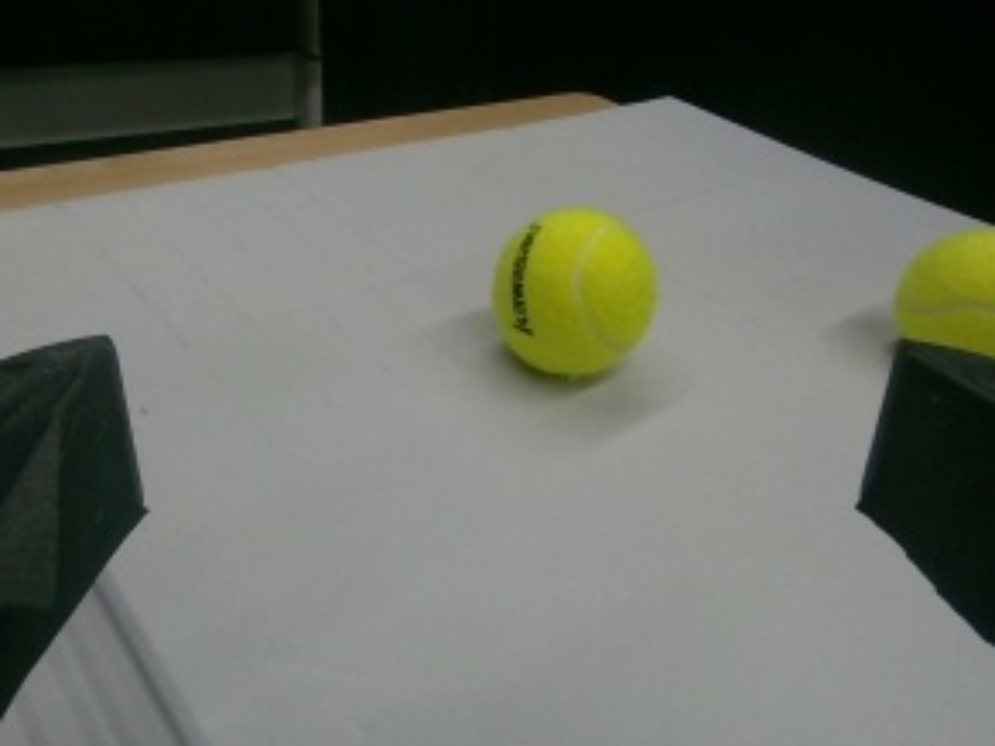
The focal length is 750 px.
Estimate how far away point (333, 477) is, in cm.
25.3
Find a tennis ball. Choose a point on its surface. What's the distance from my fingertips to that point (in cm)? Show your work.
Where the fingertips would meet: at (501, 379), depth ≈ 10.8 cm
Tennis ball: at (576, 285), depth ≈ 27.5 cm
Forward = object depth − fingertip depth = 27.5 − 10.8 = 16.7 cm
Right of the fingertips ≈ 3.5 cm
Down from the fingertips ≈ -4.2 cm
Distance = √(forward² + right² + down²) = √(16.7² + 3.5² + (-4.2)²) = 17.6 cm
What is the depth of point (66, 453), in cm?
7.1
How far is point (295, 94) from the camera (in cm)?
177.6
